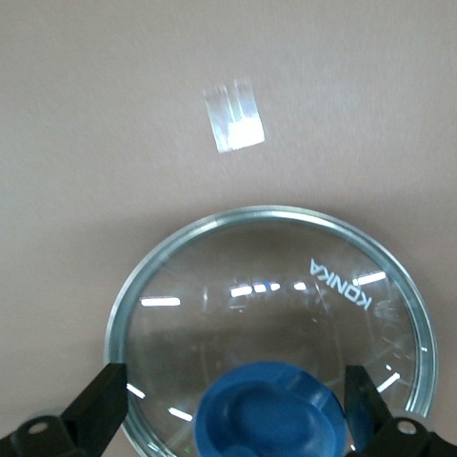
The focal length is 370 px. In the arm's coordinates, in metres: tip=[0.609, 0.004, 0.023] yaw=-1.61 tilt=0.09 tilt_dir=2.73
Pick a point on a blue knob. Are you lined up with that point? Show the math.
Blue knob: pixel (272, 414)
Spot straight below the gripper: (237, 372)
Offset right in the picture ≈ 0.016 m
Offset up in the picture ≈ -0.006 m
Picture right, in the arm's axes = (cos(yaw), sin(yaw)) = (cos(-1.61), sin(-1.61)) = (-0.039, -0.999)
Picture up, in the arm's axes = (-sin(yaw), cos(yaw)) = (0.999, -0.039)
Move = offset right * picture right + offset up * picture up = 0.016 * (-0.039, -0.999) + (-0.006) * (0.999, -0.039) = (-0.007, -0.016) m
Goal = tip + move = (0.609, 0.004) + (-0.007, -0.016) = (0.602, -0.012) m
Distance to move = sqrt((-0.007)^2 + (-0.016)^2) = 0.017 m
Lined up (within 0.02 m)? 0.017 < 0.02, so yes
